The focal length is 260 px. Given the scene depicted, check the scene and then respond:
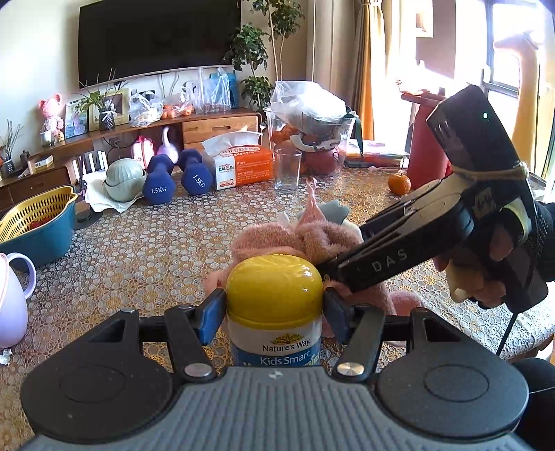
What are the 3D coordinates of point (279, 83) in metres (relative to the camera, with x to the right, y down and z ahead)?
(0.011, -0.309, 0.483)

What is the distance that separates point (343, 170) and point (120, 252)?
54.4 cm

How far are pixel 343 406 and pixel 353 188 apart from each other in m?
0.542

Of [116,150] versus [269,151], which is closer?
[269,151]

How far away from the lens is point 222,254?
1.135ft

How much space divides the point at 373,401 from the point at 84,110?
6.955ft

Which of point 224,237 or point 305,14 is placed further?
point 305,14

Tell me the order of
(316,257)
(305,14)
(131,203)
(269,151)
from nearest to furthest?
(316,257), (131,203), (269,151), (305,14)

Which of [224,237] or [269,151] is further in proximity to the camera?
[269,151]

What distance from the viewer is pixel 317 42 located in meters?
1.425

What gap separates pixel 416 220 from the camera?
0.132 meters

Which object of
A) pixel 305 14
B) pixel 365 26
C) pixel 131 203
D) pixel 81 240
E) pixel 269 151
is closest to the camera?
pixel 81 240

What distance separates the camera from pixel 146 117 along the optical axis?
1.339 m

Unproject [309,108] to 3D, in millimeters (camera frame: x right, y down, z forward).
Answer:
(72, -249, 483)

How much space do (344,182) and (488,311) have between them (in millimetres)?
412

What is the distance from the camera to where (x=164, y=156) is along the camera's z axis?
0.546 m

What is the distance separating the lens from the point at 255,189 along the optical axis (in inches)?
20.69

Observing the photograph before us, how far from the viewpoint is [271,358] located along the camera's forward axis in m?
0.125

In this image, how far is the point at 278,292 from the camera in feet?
0.407

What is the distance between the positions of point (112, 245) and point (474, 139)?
442 millimetres

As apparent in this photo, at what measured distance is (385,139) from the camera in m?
1.549

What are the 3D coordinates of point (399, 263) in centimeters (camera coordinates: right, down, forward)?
(6.7, 1.7, 12.7)

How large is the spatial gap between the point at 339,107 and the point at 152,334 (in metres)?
0.621
